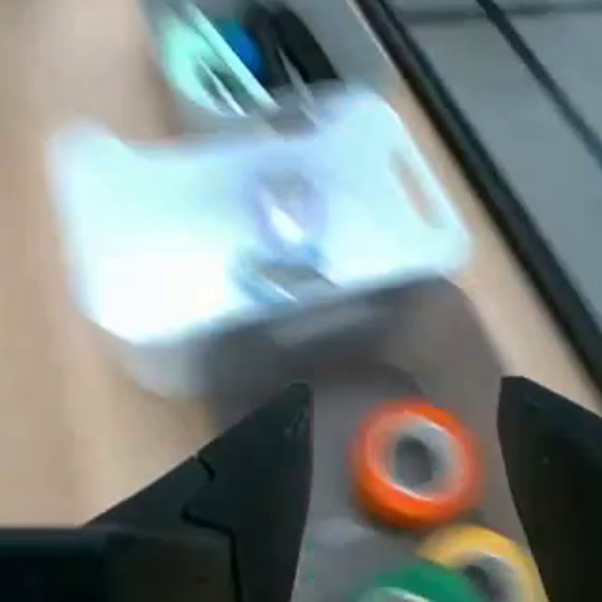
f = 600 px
Query: For alignment with the orange tape roll at (421, 498), how much vertical motion in the tool frame does the gripper need?
Result: 0.141 m down.
Query: With depth held fixed, what translation aligns the gripper with the yellow roll at (462, 548)?
Result: 0.045 m to the right; 0.157 m down.
Query: For the orange tape roll at (421, 498), what's the left/right correction for the gripper?
Result: 0.027 m to the right.
Query: From the wrist camera view, how far is the green tape roll at (429, 586) from the fingertips?
Result: About 0.184 m.
Query: Teleop check — nudging the hand 0.1 m forward, would it still be short of the orange tape roll at (421, 498)? Yes or no?
Result: Yes.
Query: Approach-axis distance from fingertips to the yellow roll at (462, 548), please.
Result: About 0.131 m.
